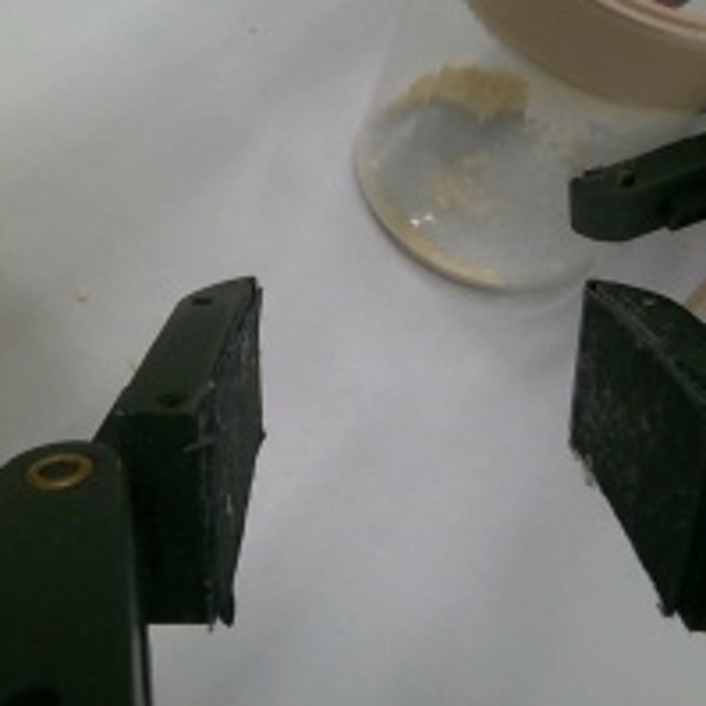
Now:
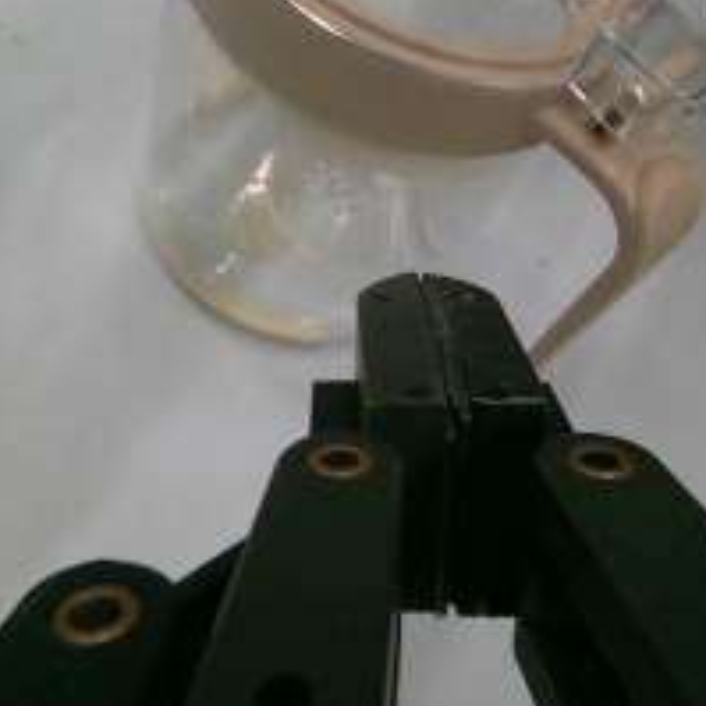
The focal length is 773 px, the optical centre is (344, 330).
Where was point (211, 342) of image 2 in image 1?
[410, 282]
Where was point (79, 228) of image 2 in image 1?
[305, 181]
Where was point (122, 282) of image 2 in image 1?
[339, 227]
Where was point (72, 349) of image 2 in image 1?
[302, 275]
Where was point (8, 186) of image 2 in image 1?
[250, 143]
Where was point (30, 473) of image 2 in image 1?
[271, 368]
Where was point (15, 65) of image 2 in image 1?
[253, 49]
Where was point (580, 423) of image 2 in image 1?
out of view
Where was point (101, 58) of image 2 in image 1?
[318, 48]
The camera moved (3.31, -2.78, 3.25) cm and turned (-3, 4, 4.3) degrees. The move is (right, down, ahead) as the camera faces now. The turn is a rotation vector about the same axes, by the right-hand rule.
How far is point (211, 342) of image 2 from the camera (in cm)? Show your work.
Match in image 1: (410, 282)
Lens distortion: small
Corrected for the turn = (410, 282) rotated by (3, -4, -4.3) degrees = (351, 239)
Shift in x = 351 - 211 = 140 px
Pixels from centre = 351 - 344 = 7 px
Depth = (focal length * move right - pixels from centre * move ahead) / shift = (773 * 3.31 - 7 * 3.25) / 140 = (2558.63 - 22.75) / 140 = 2535.88 / 140 = 18.1 cm
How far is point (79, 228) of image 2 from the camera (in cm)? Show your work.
Match in image 1: (305, 181)
Lens distortion: small
Corrected for the turn = (305, 181) rotated by (3, -4, -4.3) degrees = (237, 143)
Shift in x = 237 - 79 = 158 px
Pixels from centre = 237 - 344 = -107 px
Depth = (focal length * move right - pixels from centre * move ahead) / shift = (773 * 3.31 - (-107) * 3.25) / 158 = (2558.63 - (-347.75)) / 158 = 2906.38 / 158 = 18.4 cm
